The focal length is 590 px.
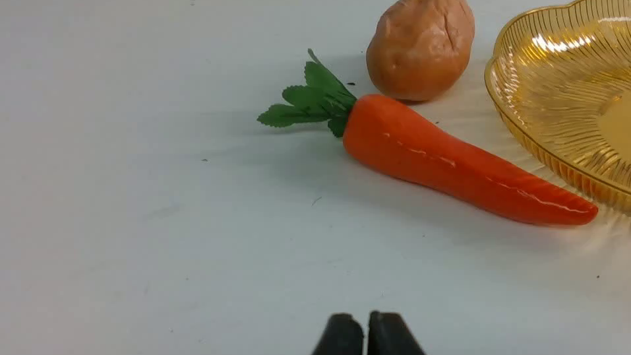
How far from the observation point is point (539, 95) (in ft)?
1.23

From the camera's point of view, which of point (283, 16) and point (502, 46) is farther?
point (283, 16)

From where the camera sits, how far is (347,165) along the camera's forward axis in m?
0.35

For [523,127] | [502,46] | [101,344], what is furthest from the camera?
[502,46]

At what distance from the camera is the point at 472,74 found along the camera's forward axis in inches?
16.48

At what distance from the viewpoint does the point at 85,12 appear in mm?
544

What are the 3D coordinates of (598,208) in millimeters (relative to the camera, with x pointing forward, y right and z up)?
(304, 148, -16)

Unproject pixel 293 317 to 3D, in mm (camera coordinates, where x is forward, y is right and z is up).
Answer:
(267, -10, -63)

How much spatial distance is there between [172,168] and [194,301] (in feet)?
0.35

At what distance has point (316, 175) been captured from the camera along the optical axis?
13.56 inches

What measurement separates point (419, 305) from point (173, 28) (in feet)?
1.14

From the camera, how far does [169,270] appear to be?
0.30 metres

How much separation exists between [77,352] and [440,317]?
0.16 m

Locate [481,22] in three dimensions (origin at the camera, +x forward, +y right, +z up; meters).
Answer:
(0.486, 0.135, 0.126)

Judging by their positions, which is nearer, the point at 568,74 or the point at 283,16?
the point at 568,74

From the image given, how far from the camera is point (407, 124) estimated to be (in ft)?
1.04

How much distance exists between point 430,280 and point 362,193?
72 mm

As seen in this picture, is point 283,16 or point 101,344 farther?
point 283,16

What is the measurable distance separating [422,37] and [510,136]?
0.08 m

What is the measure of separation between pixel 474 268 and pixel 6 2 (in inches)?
19.71

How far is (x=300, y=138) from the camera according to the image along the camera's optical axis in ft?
1.23

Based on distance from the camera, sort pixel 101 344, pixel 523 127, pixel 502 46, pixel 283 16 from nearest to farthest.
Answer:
pixel 101 344 → pixel 523 127 → pixel 502 46 → pixel 283 16

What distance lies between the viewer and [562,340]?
24.5 cm
